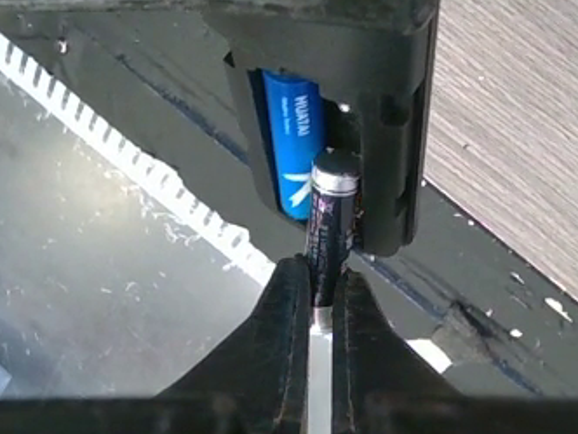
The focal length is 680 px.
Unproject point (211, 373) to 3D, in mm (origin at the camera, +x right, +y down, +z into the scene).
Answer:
(-9, 19, 86)

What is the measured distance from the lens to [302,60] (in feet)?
0.341

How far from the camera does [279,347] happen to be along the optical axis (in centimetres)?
9.5

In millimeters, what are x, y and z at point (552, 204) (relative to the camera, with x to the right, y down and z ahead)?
(120, -6, 302)

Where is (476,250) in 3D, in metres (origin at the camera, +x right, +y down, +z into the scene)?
(0.093, 0.016, 0.333)

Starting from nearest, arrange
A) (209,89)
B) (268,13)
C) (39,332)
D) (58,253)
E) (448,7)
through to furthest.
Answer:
(268,13) → (448,7) → (209,89) → (58,253) → (39,332)

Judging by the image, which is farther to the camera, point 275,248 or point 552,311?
point 275,248

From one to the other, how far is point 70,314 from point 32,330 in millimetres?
56

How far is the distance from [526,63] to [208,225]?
0.684 feet

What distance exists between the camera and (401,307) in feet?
1.198

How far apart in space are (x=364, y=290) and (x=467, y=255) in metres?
0.226

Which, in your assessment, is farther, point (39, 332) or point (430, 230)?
point (39, 332)

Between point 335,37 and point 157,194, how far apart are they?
0.329m

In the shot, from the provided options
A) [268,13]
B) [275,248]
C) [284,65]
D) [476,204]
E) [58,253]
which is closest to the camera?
[268,13]

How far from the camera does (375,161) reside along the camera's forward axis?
116mm

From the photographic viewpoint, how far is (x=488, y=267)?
335 mm

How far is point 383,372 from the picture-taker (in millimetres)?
85

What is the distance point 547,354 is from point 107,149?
275 millimetres

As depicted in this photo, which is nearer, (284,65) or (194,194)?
(284,65)

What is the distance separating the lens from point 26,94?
424 mm

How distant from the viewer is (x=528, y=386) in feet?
1.170

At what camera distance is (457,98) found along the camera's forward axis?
29.9 centimetres

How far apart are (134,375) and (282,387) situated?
18.30 inches
